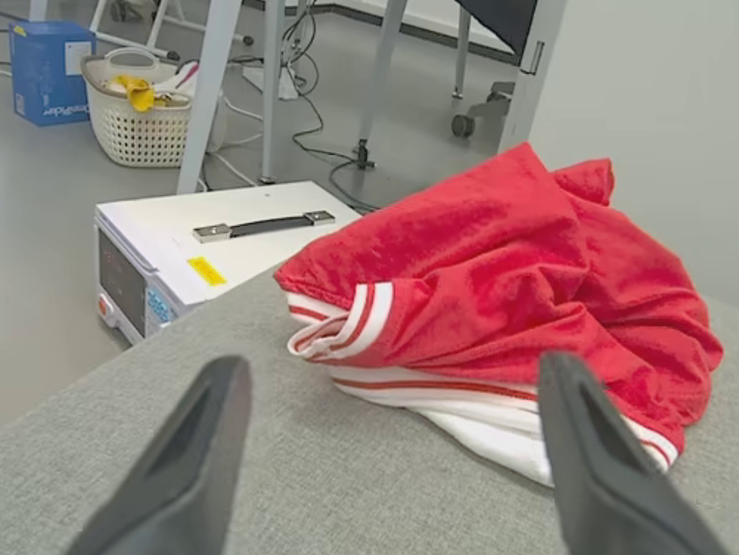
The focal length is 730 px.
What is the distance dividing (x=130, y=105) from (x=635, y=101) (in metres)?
0.846

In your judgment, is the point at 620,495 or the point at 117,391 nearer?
the point at 620,495

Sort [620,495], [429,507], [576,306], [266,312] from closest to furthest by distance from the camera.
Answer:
[620,495] < [429,507] < [576,306] < [266,312]

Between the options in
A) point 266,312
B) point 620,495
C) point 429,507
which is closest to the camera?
point 620,495

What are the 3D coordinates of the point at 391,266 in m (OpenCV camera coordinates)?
(0.010, -0.005, 0.330)

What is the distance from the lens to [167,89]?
1276 mm

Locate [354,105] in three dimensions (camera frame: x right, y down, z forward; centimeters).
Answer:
(-3.8, -43.4, 186.4)

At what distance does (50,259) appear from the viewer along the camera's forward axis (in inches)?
42.95

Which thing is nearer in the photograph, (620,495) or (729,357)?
(620,495)

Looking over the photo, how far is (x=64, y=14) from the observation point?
2.059 meters

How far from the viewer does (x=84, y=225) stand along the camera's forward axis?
1.180m

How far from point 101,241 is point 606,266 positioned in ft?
2.113

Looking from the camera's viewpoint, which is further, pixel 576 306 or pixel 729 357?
pixel 729 357

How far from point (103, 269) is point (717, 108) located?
2.158 feet

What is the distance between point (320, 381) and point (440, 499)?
84 millimetres

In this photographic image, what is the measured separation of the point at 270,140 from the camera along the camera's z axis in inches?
51.76

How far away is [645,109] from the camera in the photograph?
67.7 centimetres

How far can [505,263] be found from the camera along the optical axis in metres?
0.307

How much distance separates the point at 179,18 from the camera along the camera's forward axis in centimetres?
228.3

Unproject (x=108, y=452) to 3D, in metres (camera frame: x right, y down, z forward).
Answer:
(-0.100, 0.067, 0.270)

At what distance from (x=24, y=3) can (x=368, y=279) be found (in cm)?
219.4

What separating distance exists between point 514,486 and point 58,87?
52.81 inches

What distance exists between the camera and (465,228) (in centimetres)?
32.2
